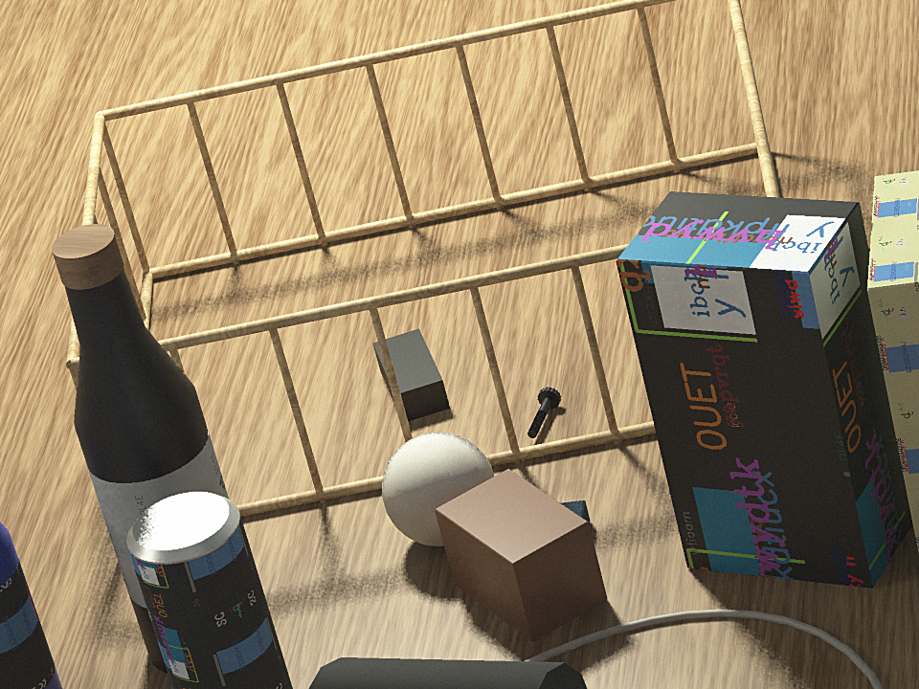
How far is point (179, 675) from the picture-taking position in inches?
70.64

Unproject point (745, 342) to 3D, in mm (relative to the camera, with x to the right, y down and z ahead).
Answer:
(131, -1, 1793)

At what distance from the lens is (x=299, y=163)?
221.4 centimetres

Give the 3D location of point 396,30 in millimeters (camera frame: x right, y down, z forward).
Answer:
(-39, -197, 2456)

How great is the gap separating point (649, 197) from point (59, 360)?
0.343 m

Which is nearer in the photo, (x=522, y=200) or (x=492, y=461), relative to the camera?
(x=492, y=461)

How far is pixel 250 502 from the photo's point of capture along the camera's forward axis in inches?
79.30

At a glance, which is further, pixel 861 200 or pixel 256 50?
pixel 256 50

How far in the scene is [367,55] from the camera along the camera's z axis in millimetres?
2181

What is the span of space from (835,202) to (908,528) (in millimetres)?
176

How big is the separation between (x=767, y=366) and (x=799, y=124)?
467mm

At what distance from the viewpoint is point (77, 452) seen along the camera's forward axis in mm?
2109

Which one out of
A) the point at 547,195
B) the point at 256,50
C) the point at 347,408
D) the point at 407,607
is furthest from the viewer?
the point at 256,50

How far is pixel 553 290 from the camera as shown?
214.2cm

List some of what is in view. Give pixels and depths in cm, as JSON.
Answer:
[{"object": "box", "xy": [768, 386], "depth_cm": 180.2}]

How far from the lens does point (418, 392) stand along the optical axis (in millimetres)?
2054

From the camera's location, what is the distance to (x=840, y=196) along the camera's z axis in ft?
7.086

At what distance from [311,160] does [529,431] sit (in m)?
0.378
